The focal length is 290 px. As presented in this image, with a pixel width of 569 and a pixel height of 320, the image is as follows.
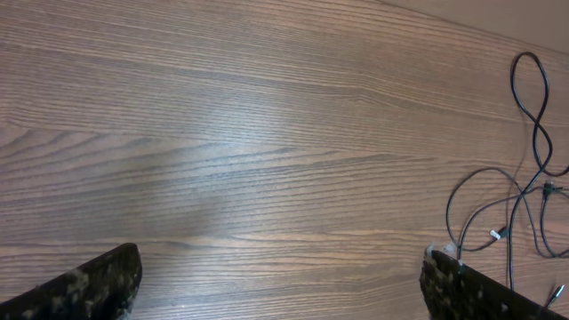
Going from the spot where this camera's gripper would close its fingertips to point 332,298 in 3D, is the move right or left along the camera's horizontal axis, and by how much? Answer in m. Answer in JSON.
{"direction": "right", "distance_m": 0.070}

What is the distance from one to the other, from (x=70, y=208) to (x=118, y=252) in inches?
11.95

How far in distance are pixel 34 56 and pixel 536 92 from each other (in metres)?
0.861

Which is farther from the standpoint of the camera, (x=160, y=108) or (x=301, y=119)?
(x=301, y=119)

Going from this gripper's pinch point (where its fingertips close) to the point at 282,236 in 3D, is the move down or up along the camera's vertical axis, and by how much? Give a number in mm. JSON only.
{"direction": "down", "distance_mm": 72}

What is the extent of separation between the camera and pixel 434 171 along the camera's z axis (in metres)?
0.498

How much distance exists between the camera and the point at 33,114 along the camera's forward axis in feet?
1.025

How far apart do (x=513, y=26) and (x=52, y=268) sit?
34.12 inches

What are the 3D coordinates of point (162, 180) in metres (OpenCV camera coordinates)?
(-0.150, 0.025, 0.352)

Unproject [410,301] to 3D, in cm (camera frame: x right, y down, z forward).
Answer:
(20.3, 23.0, 46.6)

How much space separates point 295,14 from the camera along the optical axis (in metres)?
0.426

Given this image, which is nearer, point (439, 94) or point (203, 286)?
point (203, 286)

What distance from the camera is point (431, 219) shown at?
0.490m

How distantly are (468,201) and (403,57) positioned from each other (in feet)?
0.936

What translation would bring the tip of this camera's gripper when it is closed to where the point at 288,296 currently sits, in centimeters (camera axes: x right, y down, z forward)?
(0.5, 15.4, 30.3)

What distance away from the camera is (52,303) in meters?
0.060

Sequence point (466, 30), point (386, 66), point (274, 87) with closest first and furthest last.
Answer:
point (274, 87) < point (386, 66) < point (466, 30)

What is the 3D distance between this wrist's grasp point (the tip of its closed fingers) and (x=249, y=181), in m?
0.297

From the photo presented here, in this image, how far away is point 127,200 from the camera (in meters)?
0.338

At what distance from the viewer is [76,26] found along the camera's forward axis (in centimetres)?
33.1

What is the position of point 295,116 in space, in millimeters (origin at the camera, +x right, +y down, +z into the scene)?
(15, -64, 416)

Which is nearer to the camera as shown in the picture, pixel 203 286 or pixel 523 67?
pixel 203 286

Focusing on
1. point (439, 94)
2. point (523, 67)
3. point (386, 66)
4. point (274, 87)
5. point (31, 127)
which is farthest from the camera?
point (523, 67)

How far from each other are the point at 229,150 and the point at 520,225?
58.6cm

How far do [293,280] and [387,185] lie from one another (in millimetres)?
207

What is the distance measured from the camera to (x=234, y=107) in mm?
387

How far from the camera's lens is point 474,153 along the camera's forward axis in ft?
1.750
